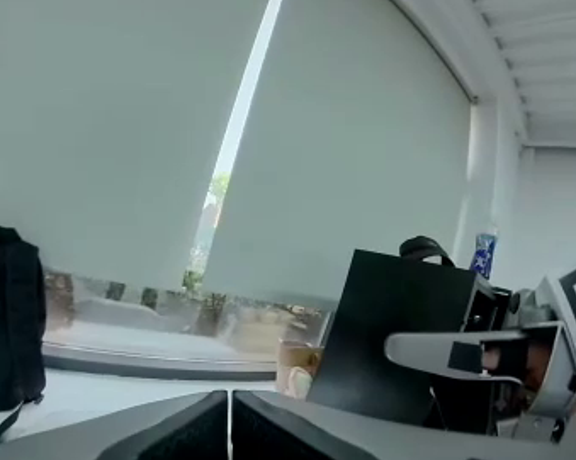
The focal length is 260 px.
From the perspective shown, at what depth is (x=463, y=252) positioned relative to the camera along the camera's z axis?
1.900m

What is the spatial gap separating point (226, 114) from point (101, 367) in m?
0.993

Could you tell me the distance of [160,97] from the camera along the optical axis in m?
0.694

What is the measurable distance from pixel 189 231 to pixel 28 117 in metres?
0.608

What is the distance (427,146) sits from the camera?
1.526m

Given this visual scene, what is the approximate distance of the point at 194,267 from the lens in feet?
2.635

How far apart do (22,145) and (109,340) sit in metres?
0.825

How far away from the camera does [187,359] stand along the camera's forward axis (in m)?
0.931

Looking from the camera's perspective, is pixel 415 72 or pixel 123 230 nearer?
pixel 123 230

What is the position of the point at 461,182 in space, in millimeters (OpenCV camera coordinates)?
(1329, -381, 1875)

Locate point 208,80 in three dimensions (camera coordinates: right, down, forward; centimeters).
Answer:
(-24.2, -50.6, 77.5)

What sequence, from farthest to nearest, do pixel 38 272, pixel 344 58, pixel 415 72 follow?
pixel 415 72
pixel 344 58
pixel 38 272

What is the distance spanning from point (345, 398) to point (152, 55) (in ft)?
3.941

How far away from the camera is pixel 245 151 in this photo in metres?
0.845

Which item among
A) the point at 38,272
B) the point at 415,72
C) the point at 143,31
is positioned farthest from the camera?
the point at 415,72

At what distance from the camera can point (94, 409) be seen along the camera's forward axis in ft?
1.595

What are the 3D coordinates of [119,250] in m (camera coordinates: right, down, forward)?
(-0.502, 0.052, 0.661)

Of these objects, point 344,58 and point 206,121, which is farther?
point 344,58

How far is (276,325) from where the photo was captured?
129.3cm

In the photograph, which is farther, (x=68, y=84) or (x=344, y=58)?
(x=344, y=58)

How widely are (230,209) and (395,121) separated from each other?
1.024 meters

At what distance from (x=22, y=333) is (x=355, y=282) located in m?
0.951

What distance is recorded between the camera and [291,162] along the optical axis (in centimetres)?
94.9
